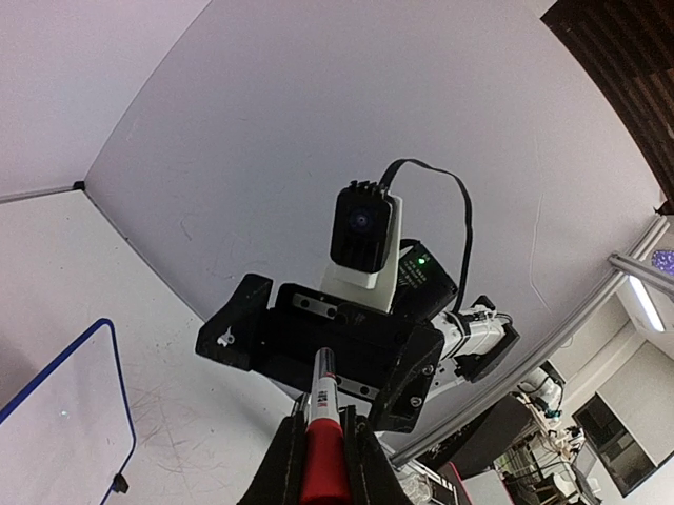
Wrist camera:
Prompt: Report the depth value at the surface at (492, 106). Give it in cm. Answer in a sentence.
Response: It's about 60.4 cm away.

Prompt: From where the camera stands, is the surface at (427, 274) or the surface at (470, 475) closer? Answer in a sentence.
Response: The surface at (427, 274) sits closer.

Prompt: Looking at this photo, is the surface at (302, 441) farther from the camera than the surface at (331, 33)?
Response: No

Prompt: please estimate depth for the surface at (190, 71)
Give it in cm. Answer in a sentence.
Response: It's about 66.1 cm away.

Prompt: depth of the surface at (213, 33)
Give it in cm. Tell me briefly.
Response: 63.8 cm from the camera.

